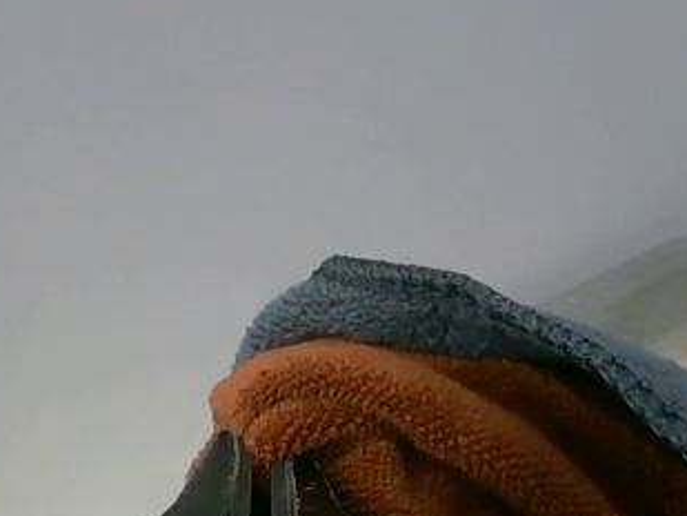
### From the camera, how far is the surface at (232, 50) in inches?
18.0 inches.

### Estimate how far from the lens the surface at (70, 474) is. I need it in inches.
25.2 inches.

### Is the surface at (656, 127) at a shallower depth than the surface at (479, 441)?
No.

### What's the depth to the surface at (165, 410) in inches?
24.3 inches.

